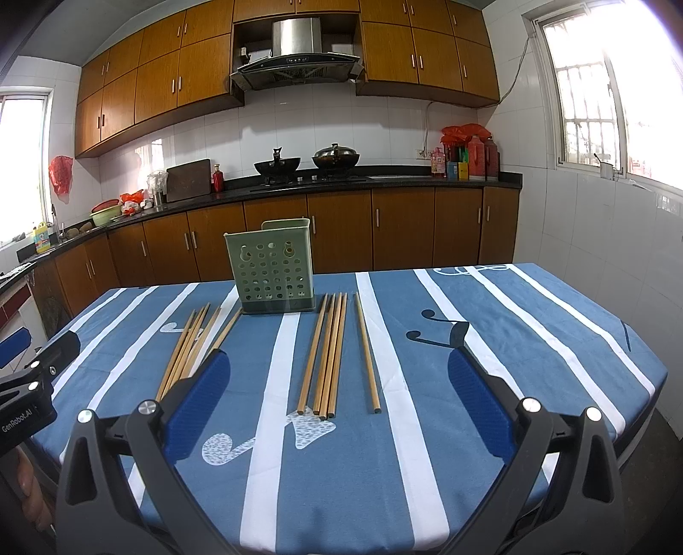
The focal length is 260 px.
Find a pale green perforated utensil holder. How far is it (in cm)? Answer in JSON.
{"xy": [269, 259], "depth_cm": 39.3}
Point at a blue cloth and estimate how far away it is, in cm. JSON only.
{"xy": [342, 494], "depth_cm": 15.8}
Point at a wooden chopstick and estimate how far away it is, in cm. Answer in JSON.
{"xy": [321, 315], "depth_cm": 41.1}
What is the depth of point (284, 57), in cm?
117.2
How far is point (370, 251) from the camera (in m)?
1.626
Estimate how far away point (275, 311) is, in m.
0.432
